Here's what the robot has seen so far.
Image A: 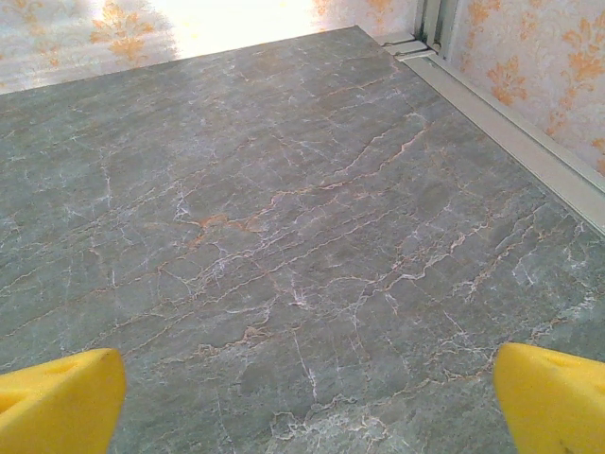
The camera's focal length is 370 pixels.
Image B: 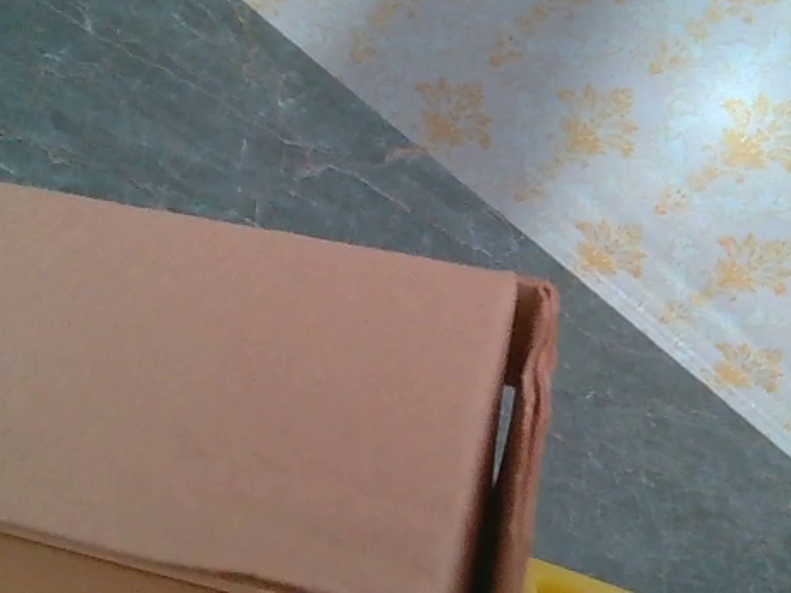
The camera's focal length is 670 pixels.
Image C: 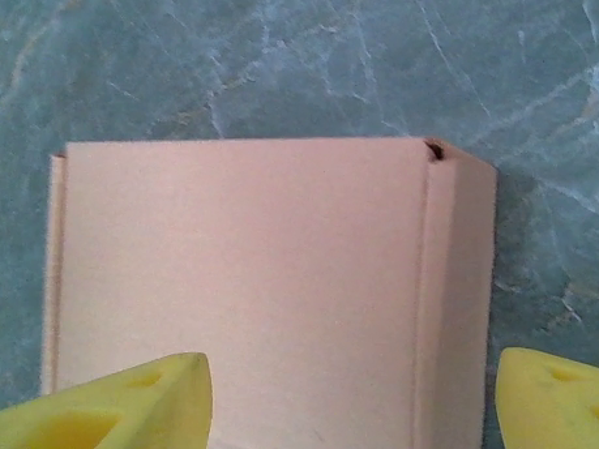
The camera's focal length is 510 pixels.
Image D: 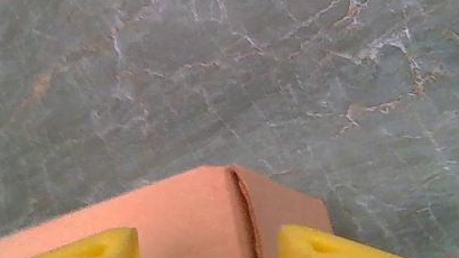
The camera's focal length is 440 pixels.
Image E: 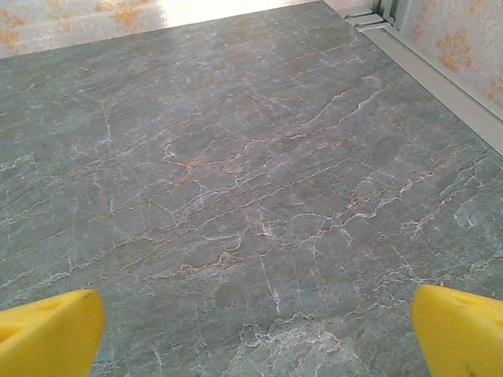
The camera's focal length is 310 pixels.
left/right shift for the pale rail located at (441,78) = right by 188 mm
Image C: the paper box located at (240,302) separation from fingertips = 54 mm
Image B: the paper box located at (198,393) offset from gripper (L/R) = left by 26 mm
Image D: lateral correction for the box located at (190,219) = left by 4 mm
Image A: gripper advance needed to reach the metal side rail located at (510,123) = 250 mm
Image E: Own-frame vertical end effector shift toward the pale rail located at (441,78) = up
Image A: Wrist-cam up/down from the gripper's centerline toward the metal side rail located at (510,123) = up
